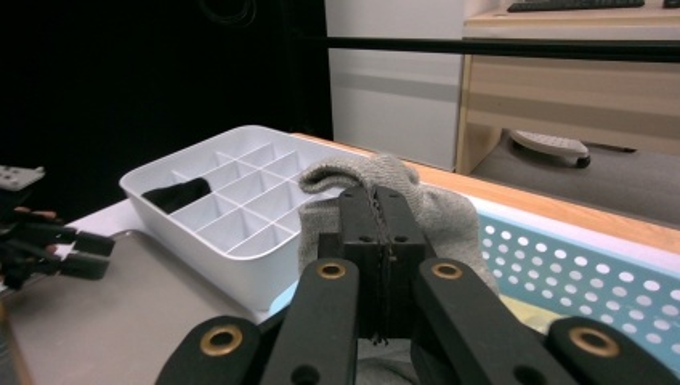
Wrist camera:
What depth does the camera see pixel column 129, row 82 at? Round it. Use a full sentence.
Seen from the camera, pixel column 129, row 82 lies at a depth of 1.12 meters.

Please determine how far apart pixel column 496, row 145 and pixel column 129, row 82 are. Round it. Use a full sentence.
The direct distance between pixel column 496, row 145 and pixel column 129, row 82 works out to 1.82 meters.

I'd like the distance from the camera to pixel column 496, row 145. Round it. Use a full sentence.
By my estimate, pixel column 496, row 145 is 2.01 meters from the camera.

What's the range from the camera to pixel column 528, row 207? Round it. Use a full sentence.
The distance from the camera to pixel column 528, row 207 is 0.50 meters.

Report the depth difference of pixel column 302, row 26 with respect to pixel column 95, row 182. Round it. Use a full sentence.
Depth-wise, pixel column 302, row 26 exceeds pixel column 95, row 182 by 0.36 meters.

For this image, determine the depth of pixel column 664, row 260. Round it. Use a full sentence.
The distance between the camera and pixel column 664, row 260 comes out to 0.37 meters.

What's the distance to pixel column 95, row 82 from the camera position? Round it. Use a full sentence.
From the viewpoint of this photo, pixel column 95, row 82 is 1.05 meters away.

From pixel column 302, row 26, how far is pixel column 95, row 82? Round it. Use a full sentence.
The 3D distance between pixel column 302, row 26 and pixel column 95, row 82 comes to 0.82 meters.

